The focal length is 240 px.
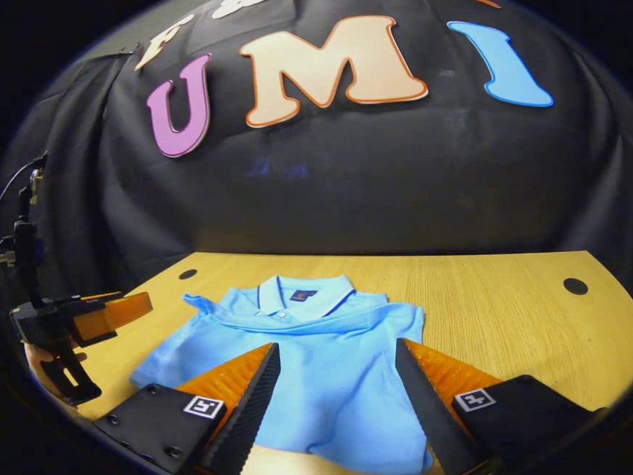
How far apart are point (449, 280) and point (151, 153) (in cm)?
83.4

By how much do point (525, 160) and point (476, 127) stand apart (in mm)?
127

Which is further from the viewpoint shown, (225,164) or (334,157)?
(225,164)

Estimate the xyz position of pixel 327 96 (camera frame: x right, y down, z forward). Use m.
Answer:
(0.014, -0.304, 0.368)

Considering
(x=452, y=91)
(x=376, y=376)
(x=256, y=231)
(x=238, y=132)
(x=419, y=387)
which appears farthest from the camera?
(x=256, y=231)

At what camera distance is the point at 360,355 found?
0.23 m

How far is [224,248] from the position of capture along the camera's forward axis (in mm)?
616

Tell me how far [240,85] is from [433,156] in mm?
438

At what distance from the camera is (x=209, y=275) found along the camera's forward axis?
0.53 m

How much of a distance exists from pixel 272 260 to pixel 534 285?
558mm

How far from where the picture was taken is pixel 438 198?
15.41 inches

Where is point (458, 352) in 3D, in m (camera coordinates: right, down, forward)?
(0.164, 0.154, 0.205)

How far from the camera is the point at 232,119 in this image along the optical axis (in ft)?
1.42

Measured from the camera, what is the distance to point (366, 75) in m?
0.33

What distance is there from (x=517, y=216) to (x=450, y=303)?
0.27 meters

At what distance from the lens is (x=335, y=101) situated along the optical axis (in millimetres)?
369

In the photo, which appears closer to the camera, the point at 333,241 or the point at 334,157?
the point at 334,157

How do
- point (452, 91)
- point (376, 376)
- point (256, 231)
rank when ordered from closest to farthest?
point (376, 376)
point (452, 91)
point (256, 231)

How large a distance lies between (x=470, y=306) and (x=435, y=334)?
8.4 cm

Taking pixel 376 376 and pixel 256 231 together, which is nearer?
pixel 376 376

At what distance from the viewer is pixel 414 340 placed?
24.2cm

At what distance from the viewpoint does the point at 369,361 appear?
0.22m

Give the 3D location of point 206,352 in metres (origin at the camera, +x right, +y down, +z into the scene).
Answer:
(-0.160, 0.180, 0.267)
